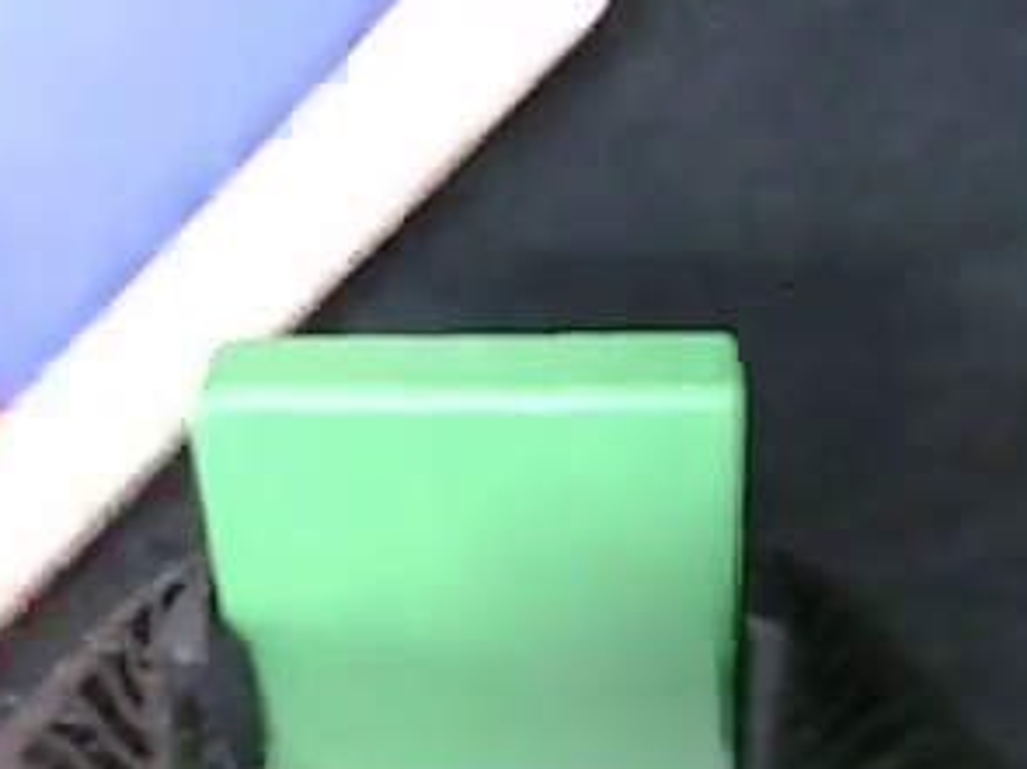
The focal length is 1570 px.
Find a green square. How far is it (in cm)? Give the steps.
Pixel: (475, 537)
Endpoints: (217, 572), (739, 572)
Apparent span = 739 - 217 = 522 px
Actual span ~ 3.8 cm
Distance = focal length * actual span / apparent span = 1570 * 3.8 / 522 = 11.4 cm
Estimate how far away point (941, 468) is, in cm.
13.5
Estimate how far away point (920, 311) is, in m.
0.128
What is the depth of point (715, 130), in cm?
12.1
